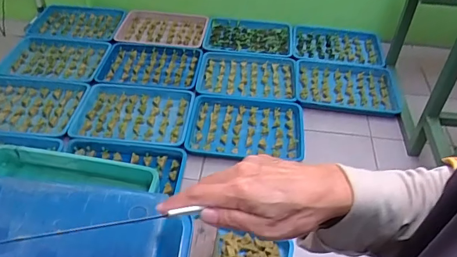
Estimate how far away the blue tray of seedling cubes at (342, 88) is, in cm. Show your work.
Edge pixels: (296, 82), (399, 93)
True span ≈ 42.4 cm
Apparent span = sqrt((399 - 296)^2 + (93 - 82)^2) = 104 px
Focal length ≈ 410 px
Distance from the camera = focal length * true span / apparent span = 410 * 42.4 / 104 = 167.2 cm
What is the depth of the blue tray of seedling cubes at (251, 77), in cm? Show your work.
Edge pixels: (199, 72), (296, 80)
True span ≈ 40.2 cm
Apparent span = sqrt((296 - 199)^2 + (80 - 72)^2) = 97 px
Distance from the camera = focal length * true span / apparent span = 410 * 40.2 / 97 = 169.9 cm
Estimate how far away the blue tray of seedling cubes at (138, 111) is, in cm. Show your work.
Edge pixels: (79, 108), (188, 119)
True span ≈ 40.2 cm
Apparent span = sqrt((188 - 79)^2 + (119 - 108)^2) = 110 px
Distance from the camera = focal length * true span / apparent span = 410 * 40.2 / 110 = 149.8 cm
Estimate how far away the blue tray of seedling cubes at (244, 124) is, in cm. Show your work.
Edge pixels: (188, 126), (304, 136)
True span ≈ 42.2 cm
Apparent span = sqrt((304 - 188)^2 + (136 - 126)^2) = 116 px
Distance from the camera = focal length * true span / apparent span = 410 * 42.2 / 116 = 149.2 cm
